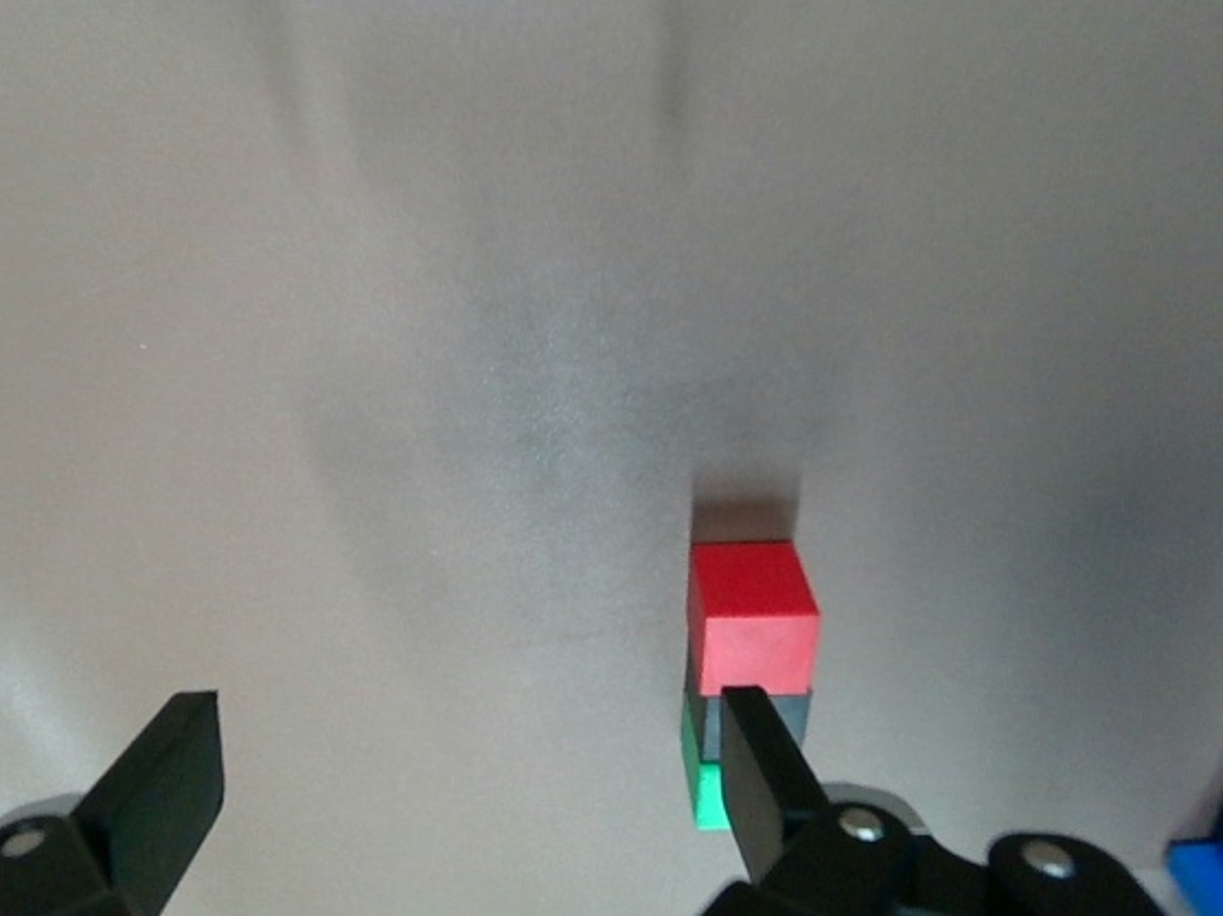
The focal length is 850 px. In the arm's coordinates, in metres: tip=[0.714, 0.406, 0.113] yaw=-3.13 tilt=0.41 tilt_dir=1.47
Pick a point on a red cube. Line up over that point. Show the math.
Red cube: pixel (755, 616)
Spot straight below the gripper: (504, 401)
Offset right in the picture ~ 0.077 m
Offset up in the picture ~ -0.054 m
Picture right, in the arm's axes = (cos(yaw), sin(yaw)) = (cos(-3.13), sin(-3.13)) = (-1.000, -0.012)
Picture up, in the arm's axes = (-sin(yaw), cos(yaw)) = (0.012, -1.000)
Move = offset right * picture right + offset up * picture up = 0.077 * (-1.000, -0.012) + (-0.054) * (0.012, -1.000) = (-0.078, 0.053) m
Target = tip + move = (0.714, 0.406) + (-0.078, 0.053) = (0.636, 0.459) m
Distance to move = sqrt((-0.078)**2 + 0.053**2) = 0.094 m
Lined up before moving (within 0.02 m)? 0.094 >= 0.02, so no
